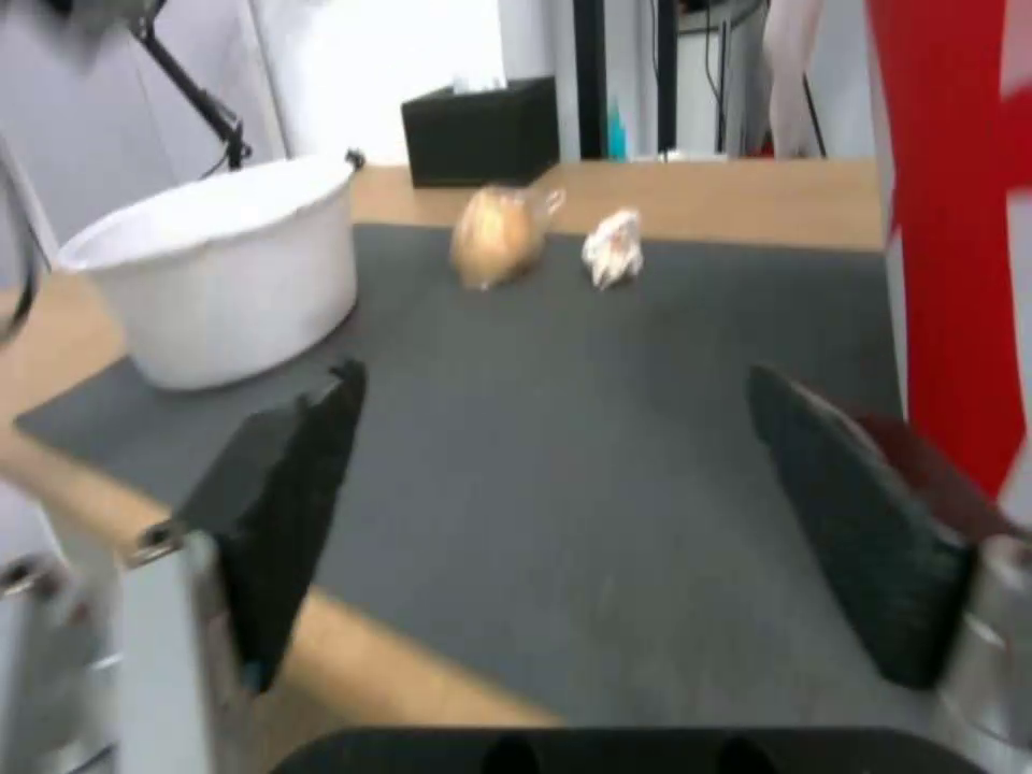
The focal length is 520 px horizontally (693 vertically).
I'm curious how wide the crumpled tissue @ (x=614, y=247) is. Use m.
0.053 metres
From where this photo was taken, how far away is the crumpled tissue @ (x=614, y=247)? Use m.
0.454 metres
